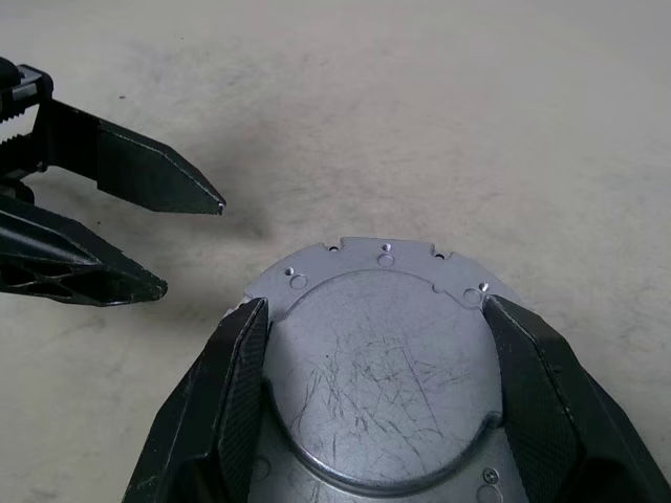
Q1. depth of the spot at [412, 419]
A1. Approx. 8.6 cm

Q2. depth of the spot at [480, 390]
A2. Approx. 8.9 cm

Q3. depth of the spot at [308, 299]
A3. Approx. 10.8 cm

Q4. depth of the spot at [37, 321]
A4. Approx. 16.1 cm

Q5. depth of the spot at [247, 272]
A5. Approx. 16.7 cm

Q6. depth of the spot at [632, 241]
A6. Approx. 15.2 cm

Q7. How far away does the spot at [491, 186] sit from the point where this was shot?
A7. Approx. 18.5 cm

